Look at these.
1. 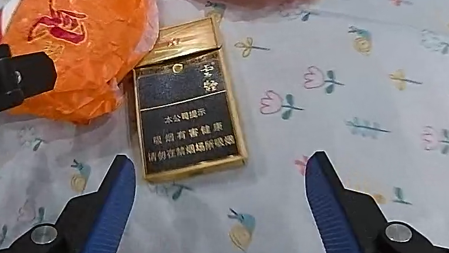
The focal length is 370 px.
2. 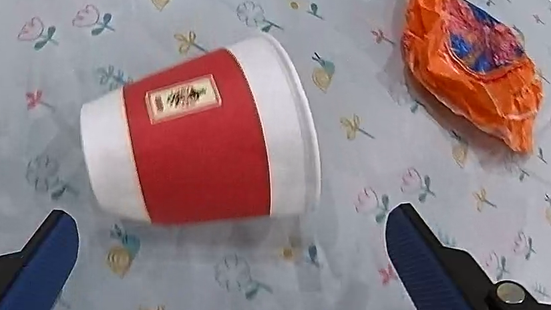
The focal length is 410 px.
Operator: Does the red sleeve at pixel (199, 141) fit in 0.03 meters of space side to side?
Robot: no
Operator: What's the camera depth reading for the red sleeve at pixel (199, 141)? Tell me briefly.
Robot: Estimated at 0.148 meters.
